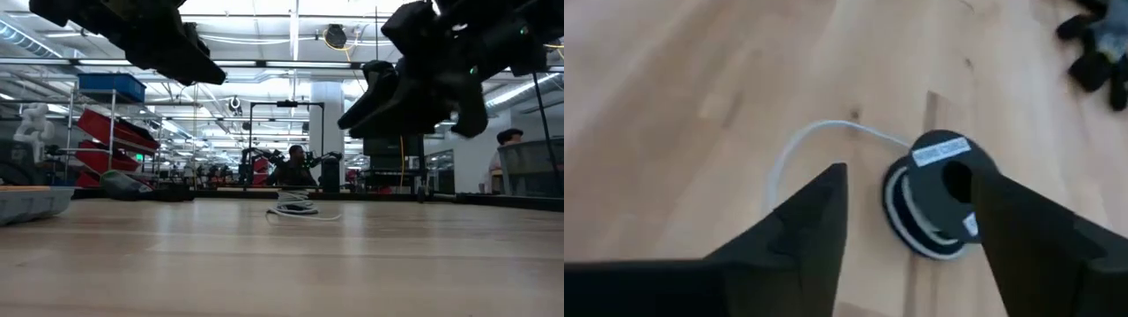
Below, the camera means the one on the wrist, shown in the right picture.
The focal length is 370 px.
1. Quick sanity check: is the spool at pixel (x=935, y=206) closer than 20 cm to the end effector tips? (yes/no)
yes
